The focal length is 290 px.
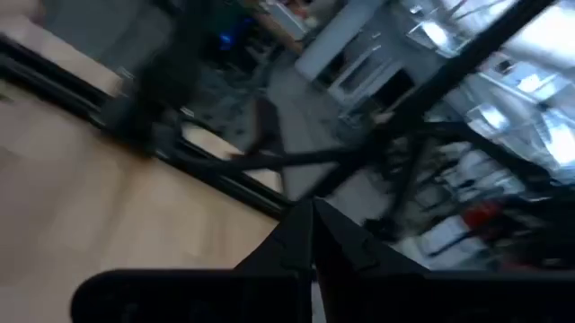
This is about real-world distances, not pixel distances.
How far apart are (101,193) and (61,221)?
0.211 feet

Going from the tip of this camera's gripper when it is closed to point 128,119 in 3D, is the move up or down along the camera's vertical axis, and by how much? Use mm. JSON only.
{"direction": "up", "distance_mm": 90}

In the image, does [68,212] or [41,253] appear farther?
[68,212]

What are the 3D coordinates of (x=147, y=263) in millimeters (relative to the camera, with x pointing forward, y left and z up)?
(365, 179, -125)

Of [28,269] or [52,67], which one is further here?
[52,67]

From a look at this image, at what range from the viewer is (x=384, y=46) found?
4.45 meters

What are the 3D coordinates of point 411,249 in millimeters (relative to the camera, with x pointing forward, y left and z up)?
(3653, -1534, -1078)

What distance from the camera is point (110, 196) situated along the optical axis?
39.0 centimetres

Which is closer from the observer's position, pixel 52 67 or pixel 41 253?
pixel 41 253

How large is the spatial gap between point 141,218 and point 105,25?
8.540 feet

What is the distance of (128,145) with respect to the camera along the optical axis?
0.47m

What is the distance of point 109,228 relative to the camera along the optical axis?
1.182 ft

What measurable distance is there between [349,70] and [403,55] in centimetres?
84.3

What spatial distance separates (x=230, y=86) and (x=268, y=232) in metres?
2.11

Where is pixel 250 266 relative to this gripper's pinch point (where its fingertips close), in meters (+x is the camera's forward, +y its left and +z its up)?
(-0.050, 0.018, -0.002)

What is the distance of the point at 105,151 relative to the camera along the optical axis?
435 mm

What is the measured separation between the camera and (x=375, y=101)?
4717 millimetres

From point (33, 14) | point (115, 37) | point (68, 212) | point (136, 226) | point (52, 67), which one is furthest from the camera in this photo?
point (115, 37)

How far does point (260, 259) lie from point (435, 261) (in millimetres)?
3971

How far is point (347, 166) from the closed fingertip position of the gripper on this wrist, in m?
0.47

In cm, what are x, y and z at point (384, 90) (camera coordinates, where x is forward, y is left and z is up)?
(464.0, -152.8, 119.0)

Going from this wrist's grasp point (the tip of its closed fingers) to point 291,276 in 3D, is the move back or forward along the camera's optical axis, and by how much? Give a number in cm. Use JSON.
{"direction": "back", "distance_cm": 7.4}

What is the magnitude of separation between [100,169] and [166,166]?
0.375 feet

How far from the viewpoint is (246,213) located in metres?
0.58

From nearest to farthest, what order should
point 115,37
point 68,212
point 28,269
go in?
point 28,269 → point 68,212 → point 115,37

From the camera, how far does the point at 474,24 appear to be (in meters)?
3.90

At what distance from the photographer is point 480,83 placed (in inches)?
162.00
